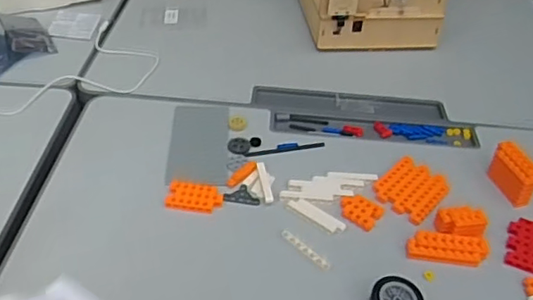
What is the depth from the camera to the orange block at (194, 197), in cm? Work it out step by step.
Edges: (166, 193), (223, 201)
True size across the view ≈ 5.8 cm
Apparent size = √((223 − 166)² + (201 − 193)²) = 58 px
Focal length ≈ 560 px
Depth = focal length × true size ÷ apparent size = 560 × 5.8 ÷ 58 = 56.0 cm
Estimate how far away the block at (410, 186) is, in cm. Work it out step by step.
Edges: (387, 170), (437, 207)
True size across the view ≈ 6.4 cm
Apparent size = √((437 − 387)² + (207 − 170)²) = 62 px
Depth = focal length × true size ÷ apparent size = 560 × 6.4 ÷ 62 = 57.8 cm
